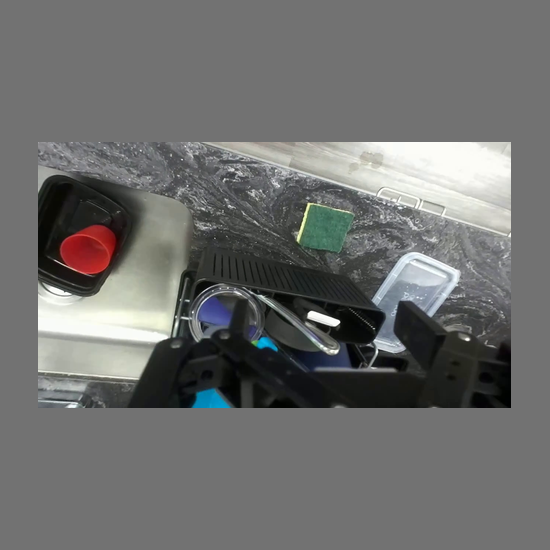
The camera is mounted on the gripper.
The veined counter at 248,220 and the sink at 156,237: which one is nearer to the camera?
the veined counter

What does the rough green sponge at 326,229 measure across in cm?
8.1 centimeters

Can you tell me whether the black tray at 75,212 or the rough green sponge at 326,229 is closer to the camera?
the rough green sponge

